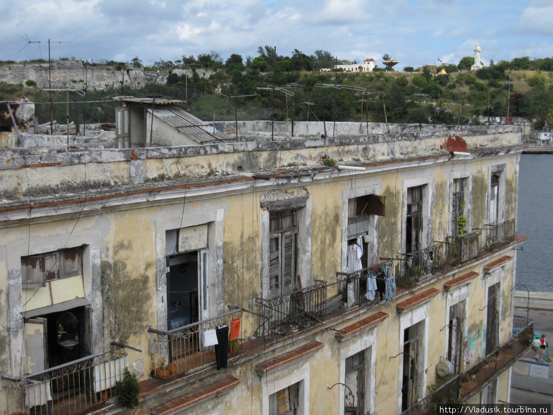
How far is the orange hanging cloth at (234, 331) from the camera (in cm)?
964.1
